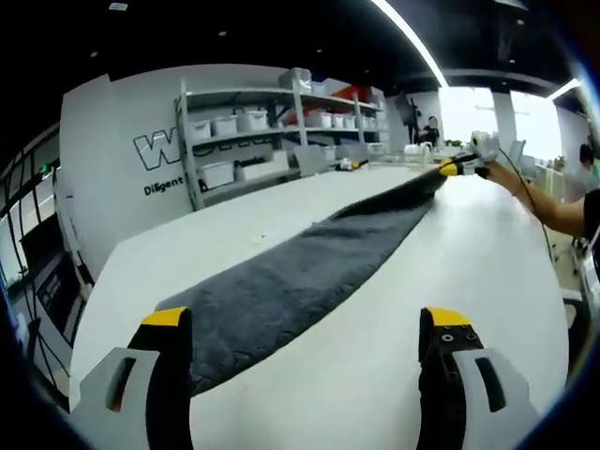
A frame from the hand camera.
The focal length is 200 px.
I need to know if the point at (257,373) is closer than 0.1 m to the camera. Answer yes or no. No
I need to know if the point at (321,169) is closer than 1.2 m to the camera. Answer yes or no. No
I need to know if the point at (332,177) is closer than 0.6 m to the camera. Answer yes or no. No
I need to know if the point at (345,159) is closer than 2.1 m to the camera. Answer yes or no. Yes
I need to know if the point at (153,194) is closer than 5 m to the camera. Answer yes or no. Yes
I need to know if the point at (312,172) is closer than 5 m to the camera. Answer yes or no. Yes
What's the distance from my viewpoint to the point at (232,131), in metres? 2.03 m from the camera.
